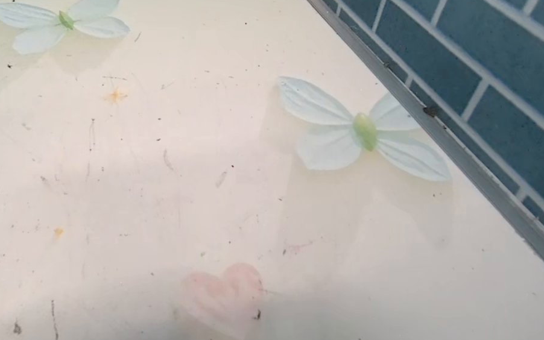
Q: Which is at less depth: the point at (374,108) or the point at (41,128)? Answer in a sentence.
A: Pretty sure it's the point at (41,128).
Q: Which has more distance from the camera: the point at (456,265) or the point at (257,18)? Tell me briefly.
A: The point at (257,18).
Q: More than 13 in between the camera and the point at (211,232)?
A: No.
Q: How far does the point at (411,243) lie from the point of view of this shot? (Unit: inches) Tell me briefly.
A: Around 8.8 in.
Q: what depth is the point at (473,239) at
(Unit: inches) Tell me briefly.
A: 9.2 in from the camera.
